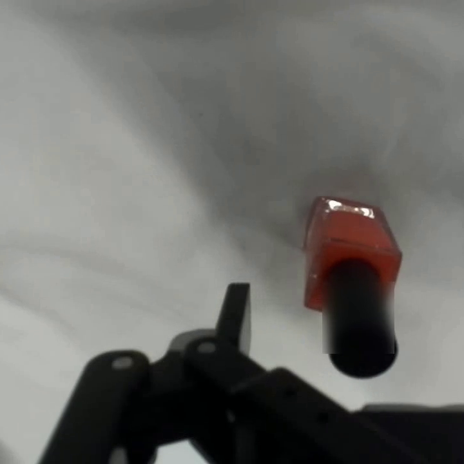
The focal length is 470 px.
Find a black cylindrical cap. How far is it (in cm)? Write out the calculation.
Pixel: (362, 345)
Edge pixels: (325, 326), (388, 311)
Size in pixels = √((388 - 325)² + (326 - 311)²) = 65 px
Actual size ≈ 1.7 cm
Distance = focal length × actual size / size in pixels = 470 × 1.7 / 65 = 12.3 cm
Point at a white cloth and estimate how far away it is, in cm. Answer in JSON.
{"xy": [116, 136], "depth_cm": 17.7}
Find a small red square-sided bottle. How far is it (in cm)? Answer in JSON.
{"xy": [348, 234], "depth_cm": 15.1}
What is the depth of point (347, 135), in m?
0.174
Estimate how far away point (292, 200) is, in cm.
18.4
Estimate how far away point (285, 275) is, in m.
0.197
